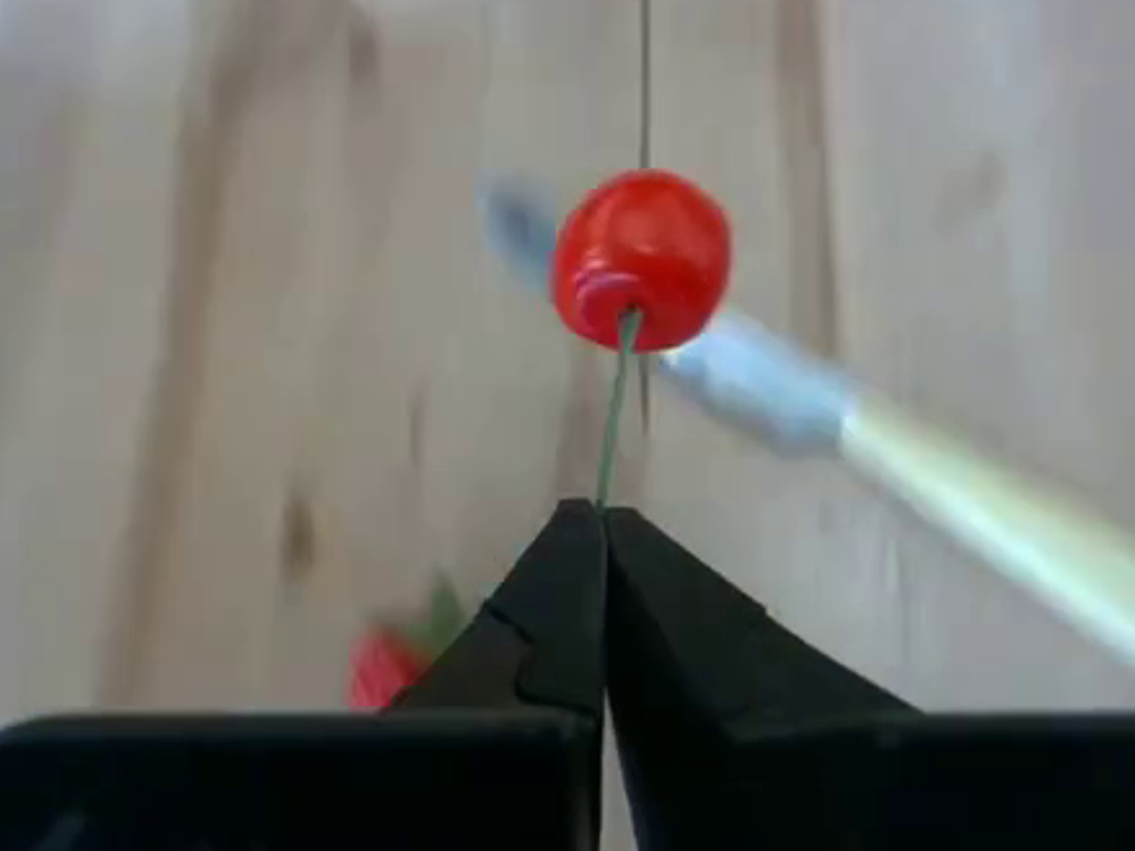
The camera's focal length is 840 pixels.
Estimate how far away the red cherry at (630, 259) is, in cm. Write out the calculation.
Physical size ≈ 2.3 cm
Endpoints: (558, 253), (728, 267)
Size in the image = √((728 - 558)² + (267 - 253)²) = 171 px
Depth = focal length · physical size / size in the image = 840 · 2.3 / 171 = 11.3 cm
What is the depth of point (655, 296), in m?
0.110
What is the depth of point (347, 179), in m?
0.230
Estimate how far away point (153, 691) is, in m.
0.197
